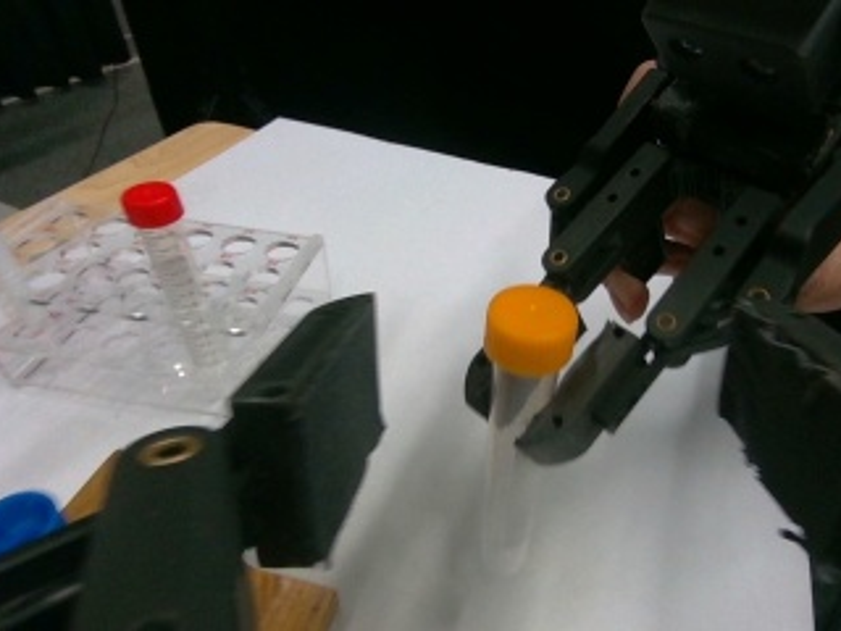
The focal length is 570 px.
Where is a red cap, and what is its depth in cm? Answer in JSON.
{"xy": [148, 201], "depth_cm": 22.1}
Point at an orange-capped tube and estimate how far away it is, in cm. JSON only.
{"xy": [532, 311], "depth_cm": 13.3}
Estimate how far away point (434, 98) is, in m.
1.025
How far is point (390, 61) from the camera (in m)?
1.051
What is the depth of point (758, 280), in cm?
14.0
